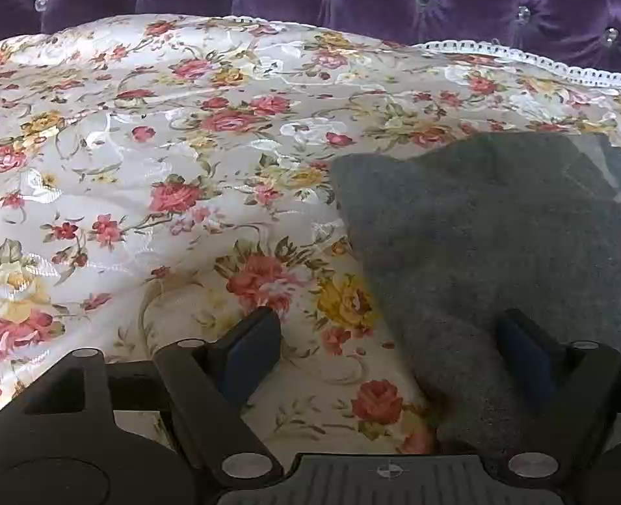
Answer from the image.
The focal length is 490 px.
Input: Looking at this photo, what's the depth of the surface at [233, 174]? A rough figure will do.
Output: 21 cm
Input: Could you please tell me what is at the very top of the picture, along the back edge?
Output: Purple tufted upholstery, probably a headboard
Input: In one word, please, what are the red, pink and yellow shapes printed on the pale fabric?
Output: Flowers
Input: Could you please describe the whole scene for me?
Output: A gripper with two dark fingers reaches over a pale bedspread printed with red, pink and yellow flowers. A piece of grey fabric lies on the right, partly between the fingers. Behind the bed there is tufted purple upholstery with shiny buttons.
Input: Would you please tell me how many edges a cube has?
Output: A cube has twelve edges.
